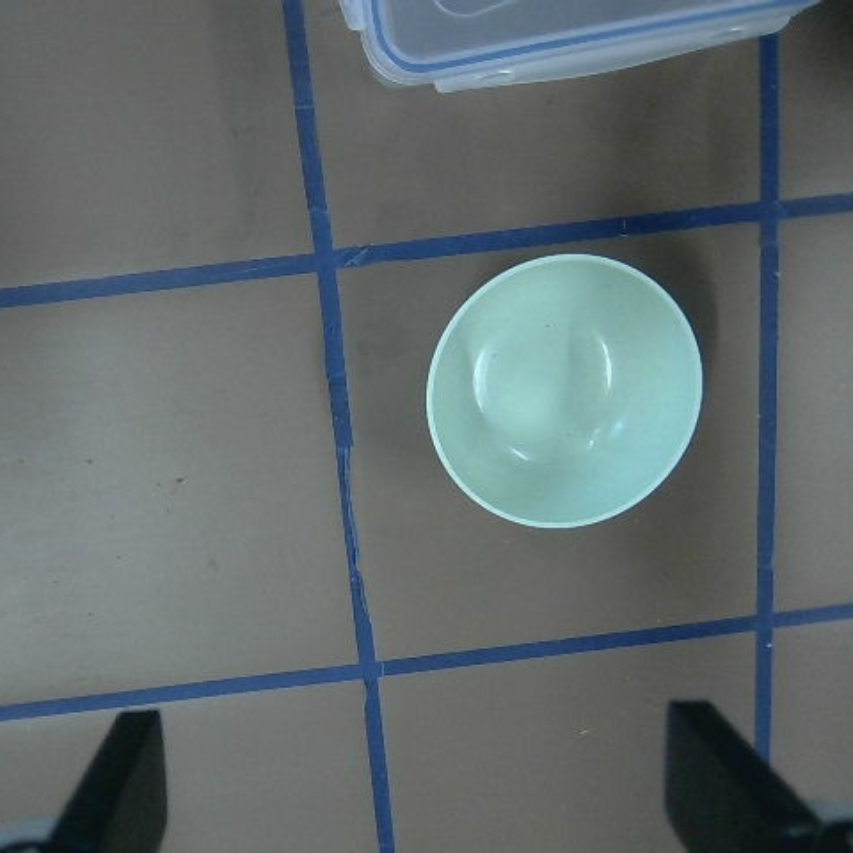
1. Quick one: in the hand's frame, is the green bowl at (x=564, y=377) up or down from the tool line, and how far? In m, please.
It's 0.052 m up.
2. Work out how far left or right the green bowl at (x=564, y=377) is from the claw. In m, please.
Just about 0.104 m to the right.
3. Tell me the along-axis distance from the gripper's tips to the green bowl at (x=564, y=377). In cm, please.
29.7 cm from the fingertips.
